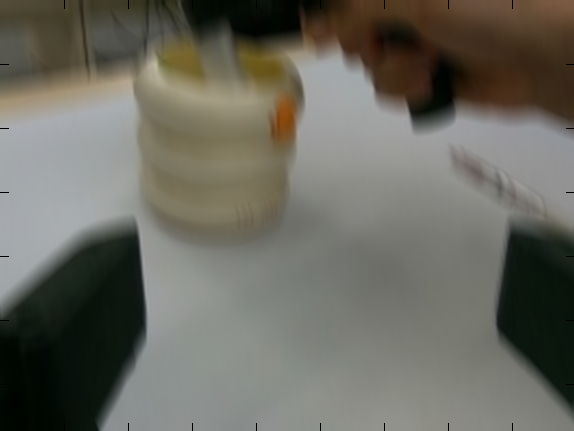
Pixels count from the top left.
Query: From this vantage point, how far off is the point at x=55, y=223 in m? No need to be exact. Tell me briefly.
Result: The camera is 0.30 metres from the point at x=55, y=223.
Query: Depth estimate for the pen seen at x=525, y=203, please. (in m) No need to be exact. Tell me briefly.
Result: Somewhere near 0.39 metres.
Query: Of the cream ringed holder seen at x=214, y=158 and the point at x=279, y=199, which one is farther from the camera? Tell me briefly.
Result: Farther: the point at x=279, y=199
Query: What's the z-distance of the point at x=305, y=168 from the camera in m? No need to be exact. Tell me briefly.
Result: Its depth is about 0.39 metres.
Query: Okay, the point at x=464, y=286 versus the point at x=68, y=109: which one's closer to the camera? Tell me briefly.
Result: The point at x=464, y=286 is nearer.
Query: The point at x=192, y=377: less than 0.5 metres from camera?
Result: Yep
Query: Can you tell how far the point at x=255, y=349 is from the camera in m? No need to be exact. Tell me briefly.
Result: Around 0.24 metres.
